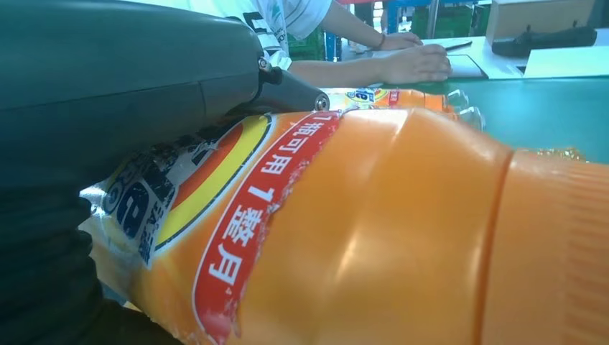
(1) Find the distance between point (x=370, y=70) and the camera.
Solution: ~62.6 centimeters
